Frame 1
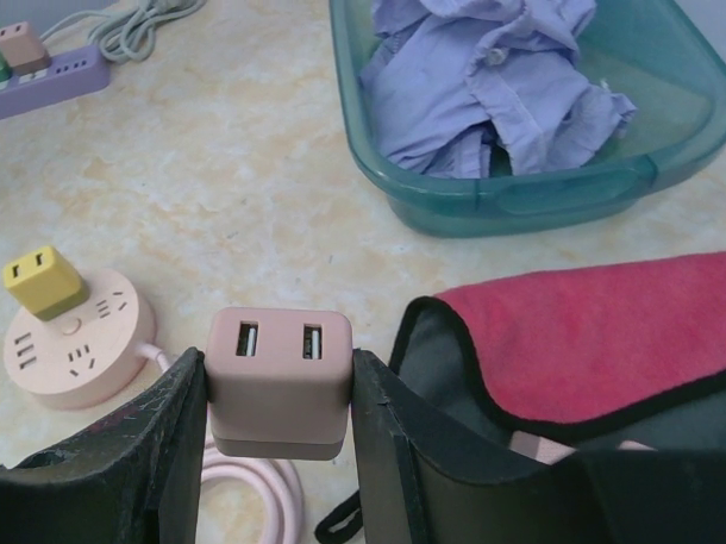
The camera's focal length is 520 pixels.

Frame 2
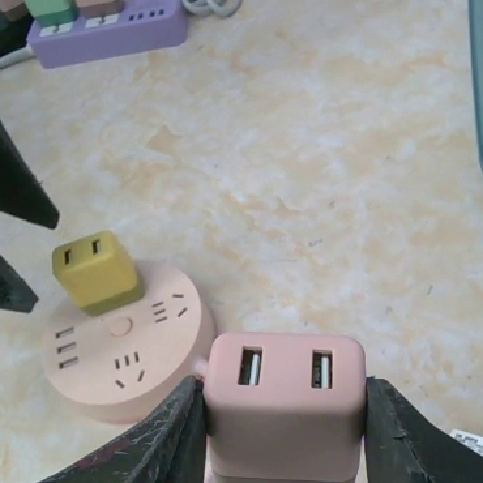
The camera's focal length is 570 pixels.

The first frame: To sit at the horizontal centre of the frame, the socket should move right.
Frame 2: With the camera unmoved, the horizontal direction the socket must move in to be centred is right.
